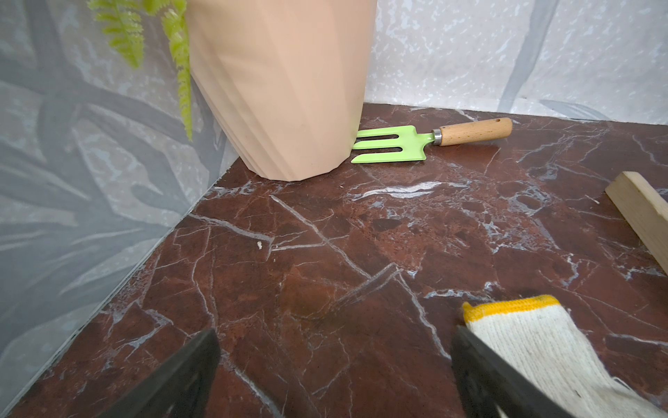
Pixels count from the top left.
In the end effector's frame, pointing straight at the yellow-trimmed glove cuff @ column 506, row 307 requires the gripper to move down.
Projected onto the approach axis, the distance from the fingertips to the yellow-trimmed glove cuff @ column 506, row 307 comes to 0.049 metres.
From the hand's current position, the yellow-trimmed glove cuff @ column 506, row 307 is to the right.
